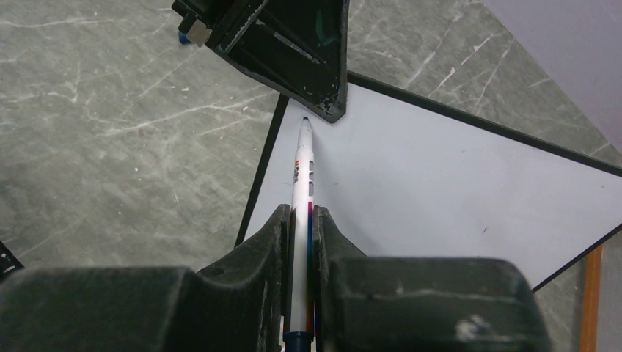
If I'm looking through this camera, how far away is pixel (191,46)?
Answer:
Close to 366 millimetres.
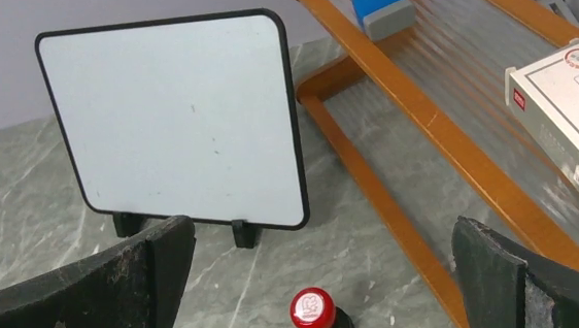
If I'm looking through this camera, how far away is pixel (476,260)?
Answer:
Close to 115 millimetres.
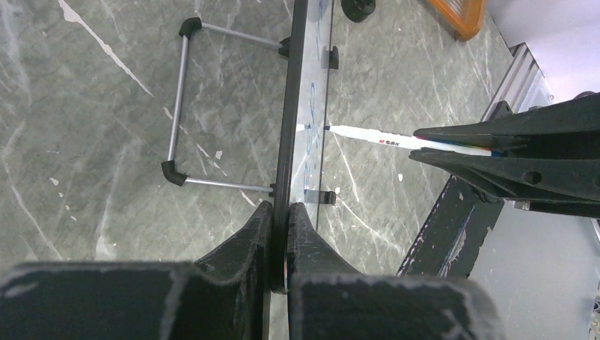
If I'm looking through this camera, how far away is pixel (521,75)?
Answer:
Close to 638 millimetres.
